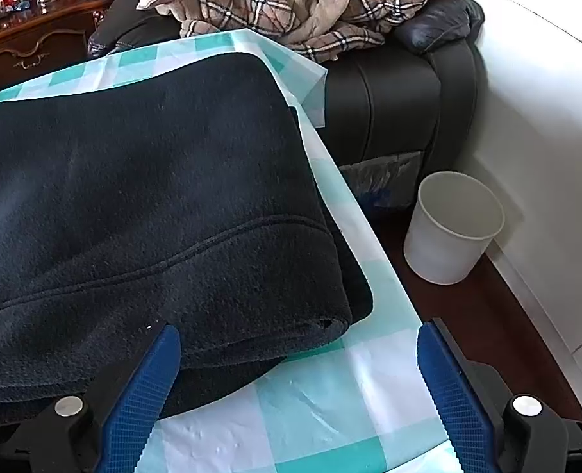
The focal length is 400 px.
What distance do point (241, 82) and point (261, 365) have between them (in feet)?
0.603

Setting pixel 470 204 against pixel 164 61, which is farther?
pixel 470 204

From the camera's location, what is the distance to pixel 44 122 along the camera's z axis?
25.8 cm

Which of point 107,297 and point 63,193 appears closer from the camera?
point 107,297

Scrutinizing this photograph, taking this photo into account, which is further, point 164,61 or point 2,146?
point 164,61

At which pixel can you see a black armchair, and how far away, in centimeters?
[400,90], 79.7 centimeters

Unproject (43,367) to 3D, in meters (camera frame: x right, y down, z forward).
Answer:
(-0.109, 0.058, 0.142)

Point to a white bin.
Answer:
(452, 225)

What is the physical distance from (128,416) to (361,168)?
0.884 metres

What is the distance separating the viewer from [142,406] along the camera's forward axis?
0.294ft

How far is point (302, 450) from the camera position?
0.191m

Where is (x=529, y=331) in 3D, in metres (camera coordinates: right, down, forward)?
(0.642, 0.262, 0.908)

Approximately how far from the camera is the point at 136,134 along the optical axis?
248 millimetres

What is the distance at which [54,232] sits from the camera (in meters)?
0.198

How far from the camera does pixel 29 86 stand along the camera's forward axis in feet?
1.573

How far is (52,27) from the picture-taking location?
0.888 m

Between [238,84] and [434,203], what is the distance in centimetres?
84.0

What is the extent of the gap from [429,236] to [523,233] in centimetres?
26.3

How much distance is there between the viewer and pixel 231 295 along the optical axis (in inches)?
6.30
